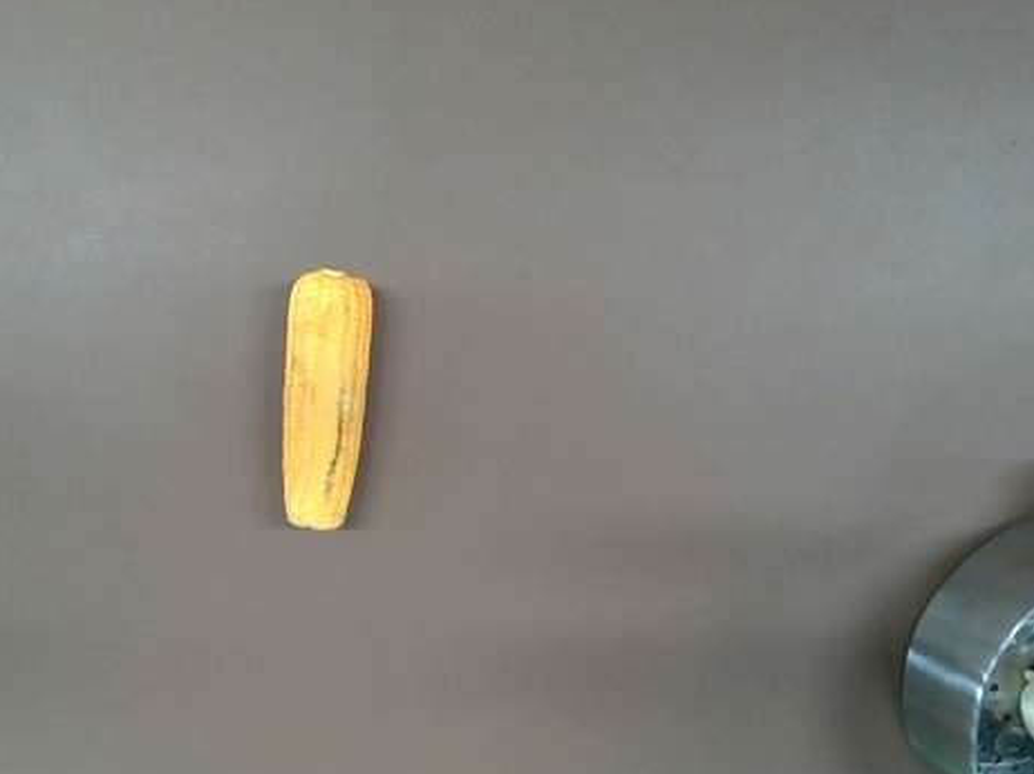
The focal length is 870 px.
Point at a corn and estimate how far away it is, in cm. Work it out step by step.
Pixel: (332, 305)
Opposite edges: (318, 529), (332, 272)
Size in pixels = √((332 - 318)² + (529 - 272)²) = 257 px
True size ≈ 15.3 cm
Distance from the camera = focal length × true size / size in pixels = 870 × 15.3 / 257 = 51.8 cm
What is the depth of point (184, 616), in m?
0.58
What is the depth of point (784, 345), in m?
0.54
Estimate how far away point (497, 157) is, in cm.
51.8
